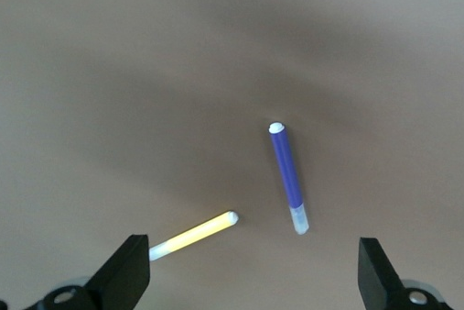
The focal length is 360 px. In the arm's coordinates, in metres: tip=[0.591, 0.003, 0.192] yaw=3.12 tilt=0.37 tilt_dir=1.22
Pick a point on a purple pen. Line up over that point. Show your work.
Purple pen: at (277, 129)
Spot straight below the gripper: (291, 90)
Gap right in the picture: about -0.013 m
Gap up in the picture: about -0.039 m
Picture right, in the arm's axes = (cos(yaw), sin(yaw)) = (cos(3.12), sin(3.12)) = (-1.000, 0.022)
Picture up, in the arm's axes = (-sin(yaw), cos(yaw)) = (-0.022, -1.000)
Move = gap right * picture right + gap up * picture up = -0.013 * (-1.000, 0.022) + (-0.039) * (-0.022, -1.000) = (0.014, 0.039) m
New position = tip + move = (0.591, 0.003) + (0.014, 0.039) = (0.605, 0.042) m
Length of the move = sqrt(0.014^2 + 0.039^2) = 0.041 m
Already lined up (within 0.02 m)? 0.041 >= 0.02, so no
